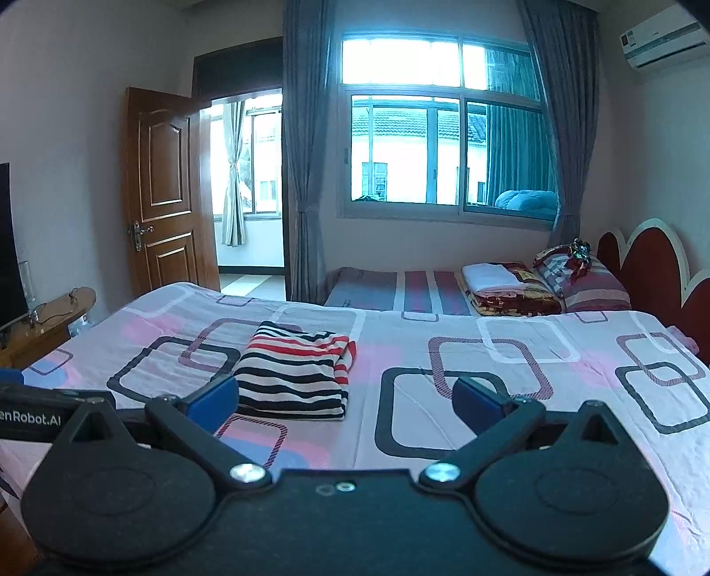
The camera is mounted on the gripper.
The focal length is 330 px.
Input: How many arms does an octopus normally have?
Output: Eight arms
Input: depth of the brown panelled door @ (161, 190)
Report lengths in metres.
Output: Approximately 1.94 meters
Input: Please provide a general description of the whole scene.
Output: The photo shows a bedroom with a large bed covered by a sheet with rounded rectangular patterns, on which a folded striped fabric item rests. Behind it are a second sleeping area with striped bedding, a curtained window and an open brown door. A dark gripper occupies the foreground.
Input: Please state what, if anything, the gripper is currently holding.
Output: The gripper is not holding anything.
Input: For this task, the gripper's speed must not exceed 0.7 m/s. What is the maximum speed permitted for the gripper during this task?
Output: 0.7 m/s
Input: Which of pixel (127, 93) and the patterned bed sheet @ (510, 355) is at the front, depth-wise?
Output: The patterned bed sheet @ (510, 355)
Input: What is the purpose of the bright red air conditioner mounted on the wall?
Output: The air conditioner on the wall is white rather than bright red, and such a unit is used to cool or heat a room.
